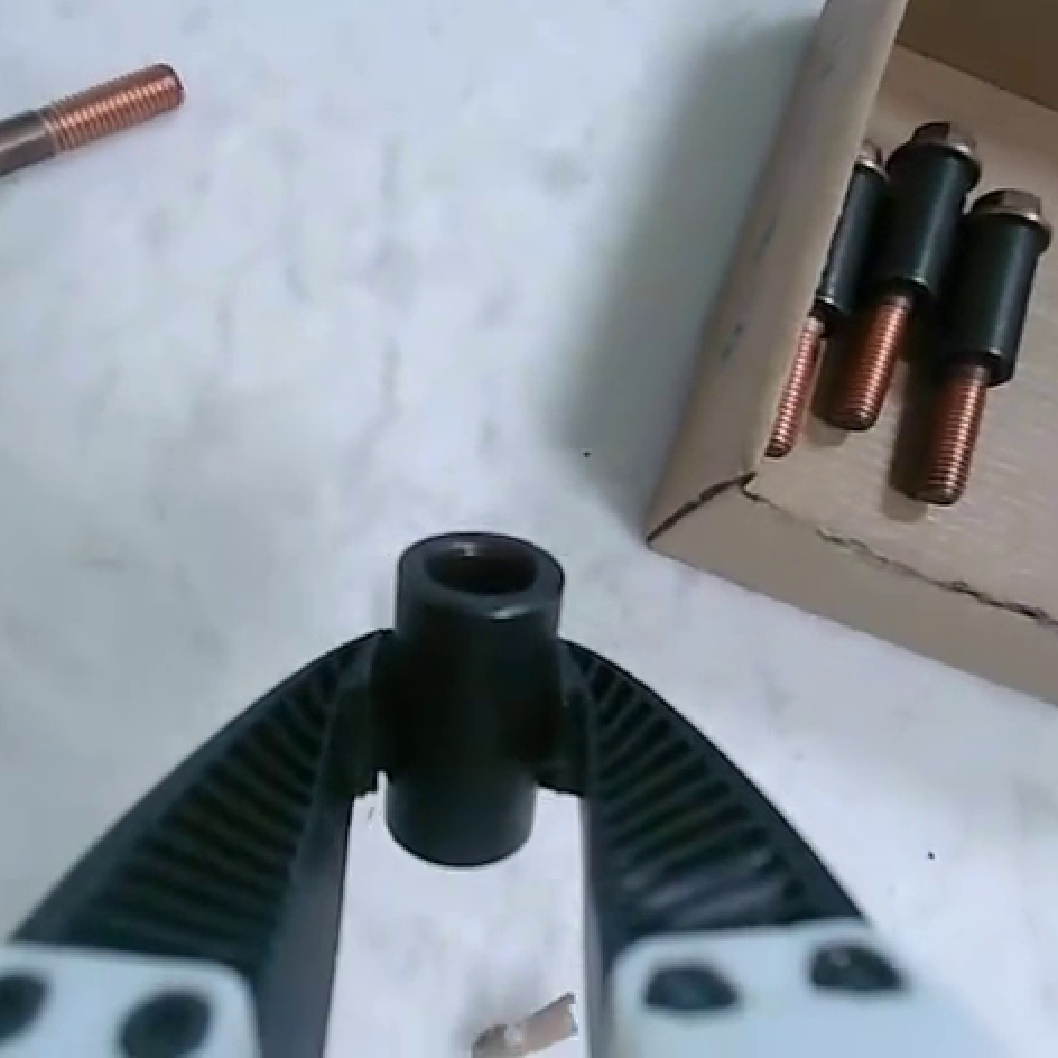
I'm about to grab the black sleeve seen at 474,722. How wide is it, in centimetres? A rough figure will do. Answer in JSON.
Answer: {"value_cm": 2}
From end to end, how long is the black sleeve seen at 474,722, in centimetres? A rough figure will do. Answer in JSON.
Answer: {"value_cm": 4}
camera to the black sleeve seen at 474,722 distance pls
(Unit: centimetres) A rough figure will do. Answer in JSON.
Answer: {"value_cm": 12}
